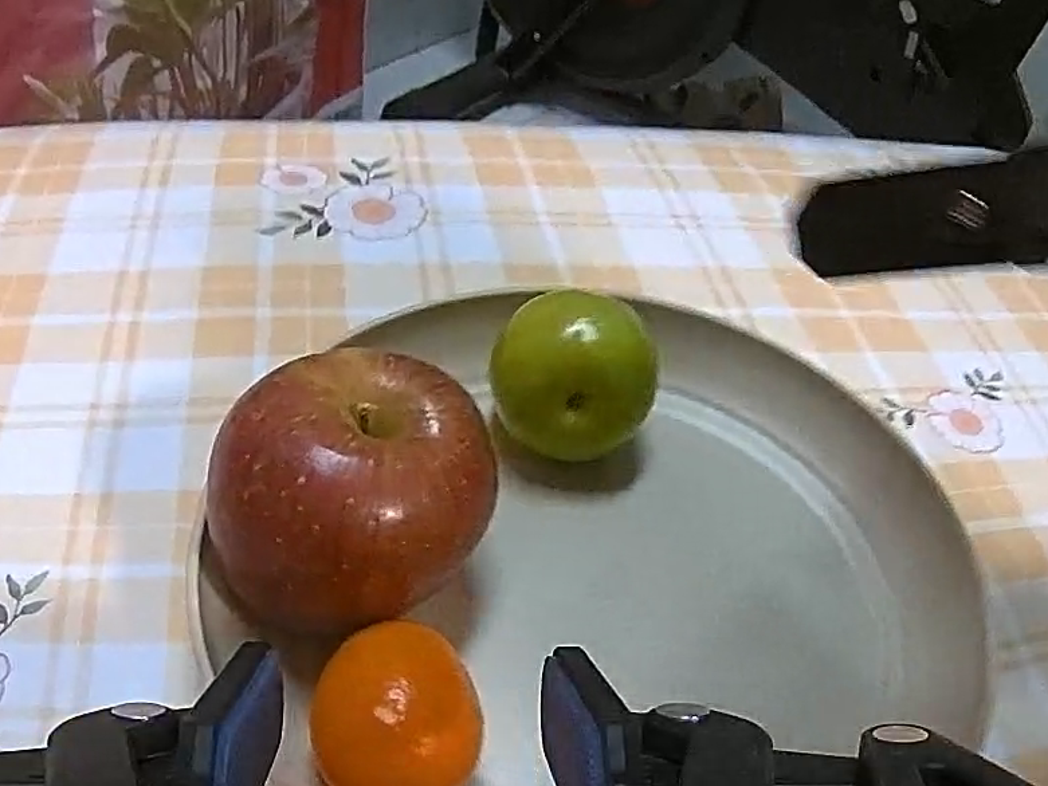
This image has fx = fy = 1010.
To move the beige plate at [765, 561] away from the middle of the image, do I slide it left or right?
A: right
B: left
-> A
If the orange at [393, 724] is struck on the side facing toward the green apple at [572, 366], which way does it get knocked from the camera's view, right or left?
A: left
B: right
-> A
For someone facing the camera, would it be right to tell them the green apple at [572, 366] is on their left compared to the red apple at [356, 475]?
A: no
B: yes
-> B
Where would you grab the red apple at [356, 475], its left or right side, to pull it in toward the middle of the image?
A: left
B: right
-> B
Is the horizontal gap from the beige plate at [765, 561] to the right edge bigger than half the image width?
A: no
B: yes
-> A
